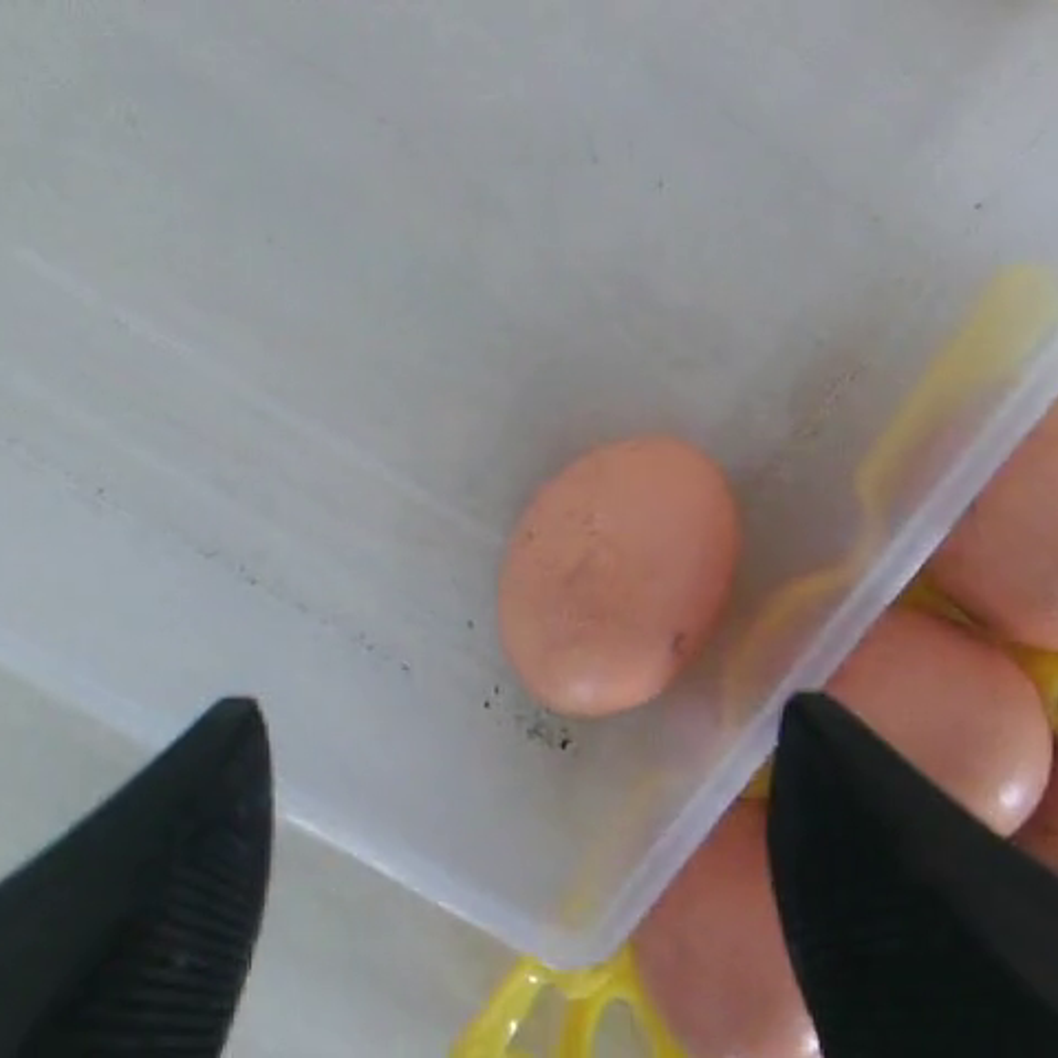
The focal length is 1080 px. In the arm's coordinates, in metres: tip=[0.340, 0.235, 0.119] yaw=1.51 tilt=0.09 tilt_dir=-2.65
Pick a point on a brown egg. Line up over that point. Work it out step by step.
Brown egg: at (624, 549)
Where the gripper would land: (541, 547)
Gap right in the picture ≈ 0.015 m
Gap up in the picture ≈ 0.002 m
Picture right, in the arm's axes = (cos(yaw), sin(yaw)) = (cos(1.51), sin(1.51)) = (0.061, 0.998)
Picture up, in the arm's axes = (-sin(yaw), cos(yaw)) = (-0.998, 0.061)
Move = gap right · picture right + gap up · picture up = 0.015 · (0.061, 0.998) + 0.002 · (-0.998, 0.061) = (-0.001, 0.015) m
Goal = tip + move = (0.340, 0.235) + (-0.001, 0.015) = (0.339, 0.250) m
Length of the move = √((-0.001)² + 0.015²) = 0.015 m
Lined up to begin with (within 0.02 m)? 0.015 < 0.02, so yes
